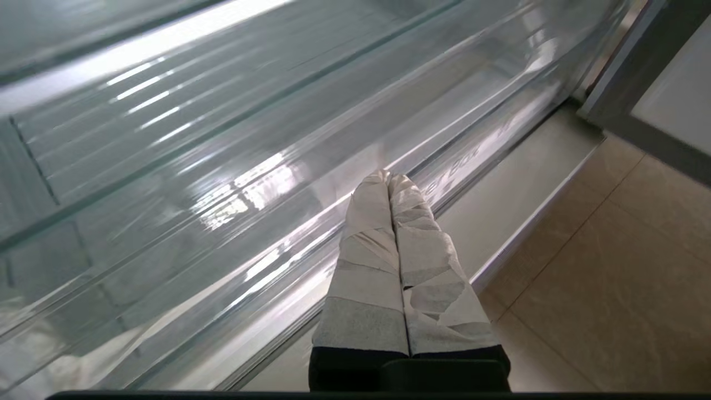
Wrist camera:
true distance the surface at (599, 311) to the surface at (600, 203):
43.3cm
Distance (the surface at (652, 357), the surface at (690, 194)):
69.6cm
nearer item, the surface at (690, 194) vs the surface at (594, 371):
the surface at (594, 371)
lens-to-surface at (675, 326) distance:
107.1cm
depth margin the surface at (600, 203) over the surface at (599, 311):
23.1cm
straight-line distance the surface at (675, 326) to the surface at (571, 309):
28.9cm
the surface at (571, 309) depth from viewpoint:
110.5cm
depth at the surface at (652, 357):
102.1cm
